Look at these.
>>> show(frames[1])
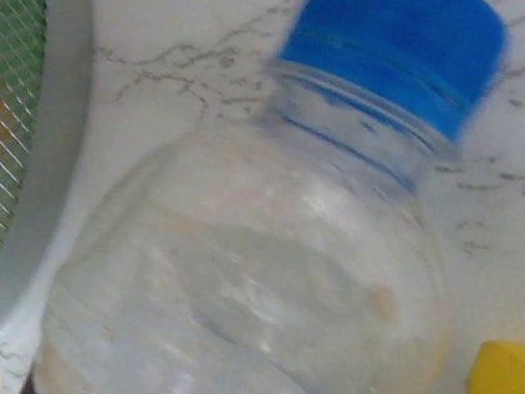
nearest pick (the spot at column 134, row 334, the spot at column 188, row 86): spot at column 134, row 334
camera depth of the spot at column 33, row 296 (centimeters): 12.8
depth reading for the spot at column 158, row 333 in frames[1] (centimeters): 7.4
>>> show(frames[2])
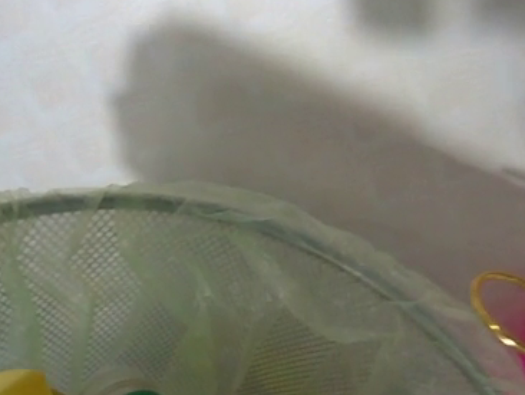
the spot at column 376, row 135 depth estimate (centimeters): 34.7
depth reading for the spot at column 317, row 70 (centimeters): 32.9
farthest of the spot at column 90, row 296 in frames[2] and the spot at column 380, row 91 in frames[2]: spot at column 380, row 91 in frames[2]
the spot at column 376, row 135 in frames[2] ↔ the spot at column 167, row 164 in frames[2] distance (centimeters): 14.1
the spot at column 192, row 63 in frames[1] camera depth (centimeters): 11.4
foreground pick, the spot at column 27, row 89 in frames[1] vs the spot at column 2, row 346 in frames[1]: spot at column 27, row 89 in frames[1]
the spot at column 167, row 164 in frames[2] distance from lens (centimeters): 38.7
